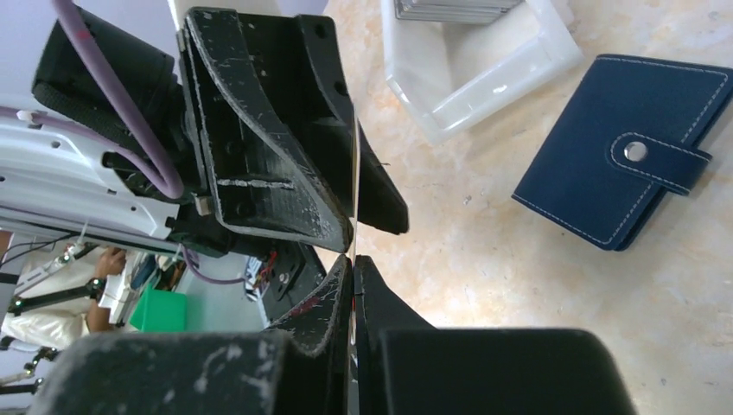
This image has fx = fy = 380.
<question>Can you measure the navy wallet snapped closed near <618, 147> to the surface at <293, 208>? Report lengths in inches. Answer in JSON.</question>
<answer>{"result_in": 6.5}</answer>
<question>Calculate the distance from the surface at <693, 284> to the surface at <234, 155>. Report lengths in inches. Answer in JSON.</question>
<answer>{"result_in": 9.1}</answer>
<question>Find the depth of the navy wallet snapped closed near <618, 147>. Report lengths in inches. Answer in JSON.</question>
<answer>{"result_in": 7.4}</answer>
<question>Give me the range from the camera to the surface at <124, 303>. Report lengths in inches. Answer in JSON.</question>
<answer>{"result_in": 50.5}</answer>
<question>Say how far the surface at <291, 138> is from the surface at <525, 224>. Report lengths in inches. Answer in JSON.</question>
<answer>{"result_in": 7.1}</answer>
